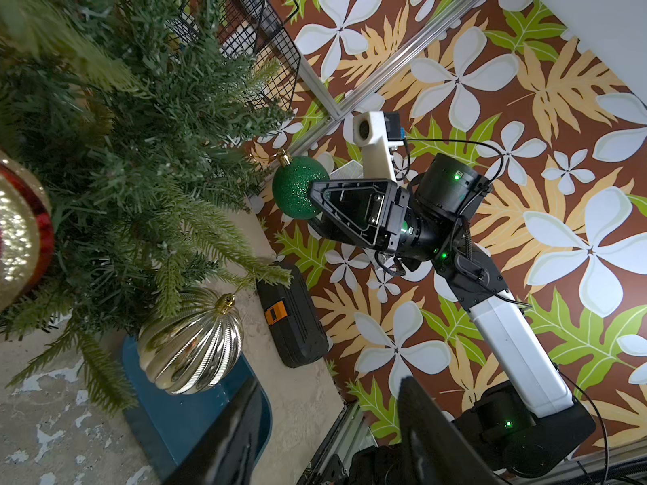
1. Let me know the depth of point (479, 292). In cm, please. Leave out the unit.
30.9
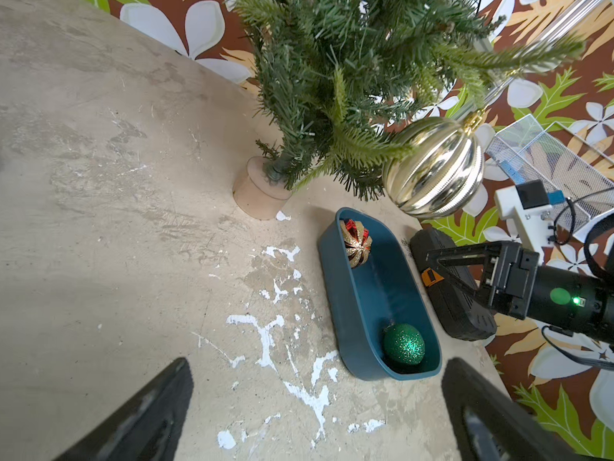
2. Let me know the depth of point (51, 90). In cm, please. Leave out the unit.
29.9
